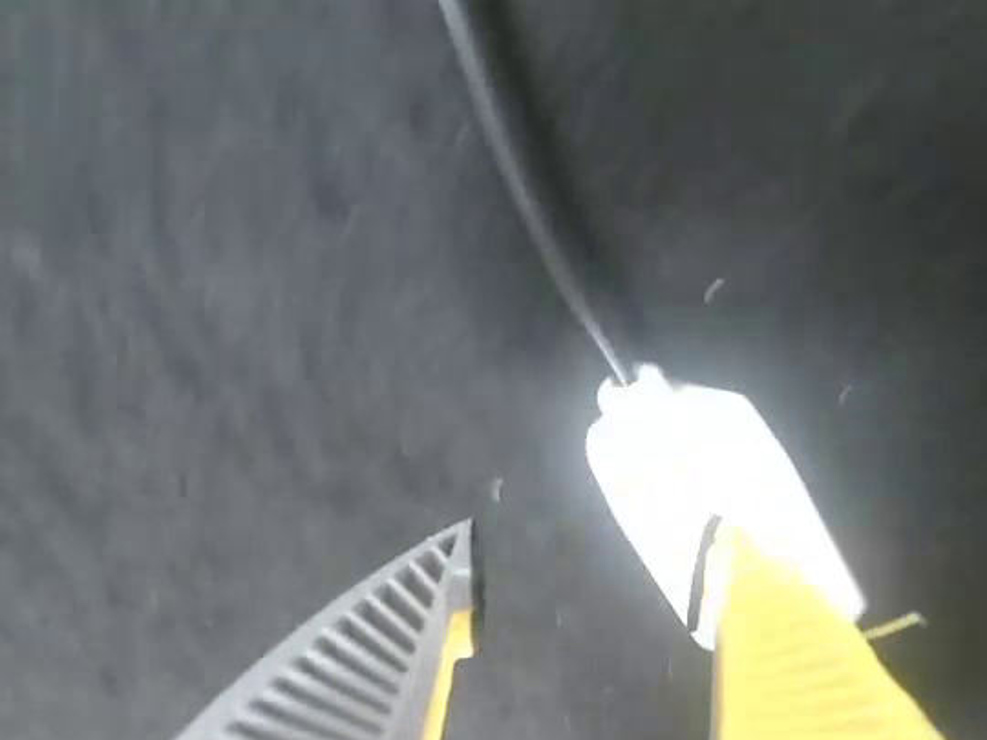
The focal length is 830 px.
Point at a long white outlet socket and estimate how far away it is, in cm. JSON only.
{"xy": [706, 483], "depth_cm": 15.4}
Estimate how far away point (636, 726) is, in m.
0.18
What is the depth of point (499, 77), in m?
0.12
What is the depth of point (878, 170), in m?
0.13
